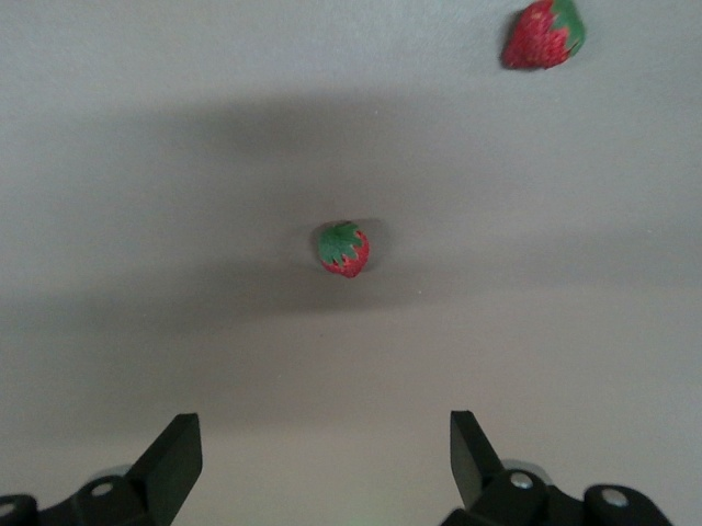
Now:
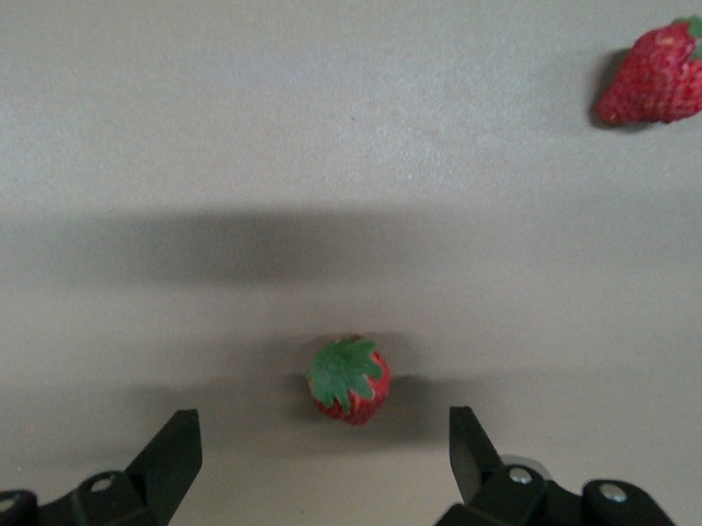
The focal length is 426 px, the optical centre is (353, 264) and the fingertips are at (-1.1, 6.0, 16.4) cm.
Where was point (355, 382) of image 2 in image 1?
[345, 249]
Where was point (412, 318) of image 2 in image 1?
[384, 209]
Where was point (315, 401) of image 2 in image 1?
[321, 261]
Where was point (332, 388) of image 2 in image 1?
[331, 253]
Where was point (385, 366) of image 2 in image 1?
[365, 239]
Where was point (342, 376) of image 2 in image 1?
[337, 246]
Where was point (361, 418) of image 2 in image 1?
[352, 272]
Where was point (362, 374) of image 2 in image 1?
[349, 244]
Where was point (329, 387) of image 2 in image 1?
[329, 253]
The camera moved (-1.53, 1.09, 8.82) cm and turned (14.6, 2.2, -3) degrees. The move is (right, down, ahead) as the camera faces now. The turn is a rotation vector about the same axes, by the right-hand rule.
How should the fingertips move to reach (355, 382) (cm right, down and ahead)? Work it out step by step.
Same point in image 1: (345, 249)
Lens distortion: small
Without the rotation = (345, 249) rotated by (-14.6, -2.2, 3) degrees = (326, 358)
Parallax in x = 326 - 355 = -29 px
Pixels from centre = 326 - 353 = -27 px
Depth = (focal length * move right - pixels from centre * move ahead) / parallax = (426 * (-1.53) - (-27) * 8.82) / (-29) = (-651.78 - (-238.14)) / (-29) = -413.64 / (-29) = 14.3 cm
Right of the camera = (x - centre x) * depth / focal length = (355 - 353) * 14.3 / 426 = 0.1 cm
Down from the camera = (y - centre y) * depth / focal length = (382 - 264) * 14.3 / 426 = 4.0 cm
Offset = (right, down, depth) - fingertips = (0.1, 4.0, 14.3) - (-1.1, 6.0, 16.4) = (1.2, -2.0, -2.1) cm
Would the fingertips close on that exact spot? no
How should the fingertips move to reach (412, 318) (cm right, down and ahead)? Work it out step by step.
Same point in image 1: (384, 209)
Lens distortion: small
Without the rotation = (384, 209) rotated by (-14.6, -2.2, 3) degrees = (367, 319)
Parallax in x = 367 - 412 = -45 px
Pixels from centre = 367 - 353 = 14 px
Depth = (focal length * move right - pixels from centre * move ahead) / parallax = (426 * (-1.53) - 14 * 8.82) / (-45) = (-651.78 - 123.48) / (-45) = -775.26 / (-45) = 17.2 cm
Right of the camera = (x - centre x) * depth / focal length = (412 - 353) * 17.2 / 426 = 2.4 cm
Down from the camera = (y - centre y) * depth / focal length = (318 - 264) * 17.2 / 426 = 2.2 cm
Offset = (right, down, depth) - fingertips = (2.4, 2.2, 17.2) - (-1.1, 6.0, 16.4) = (3.5, -3.8, 0.8) cm
Would the fingertips close on that exact spot? no
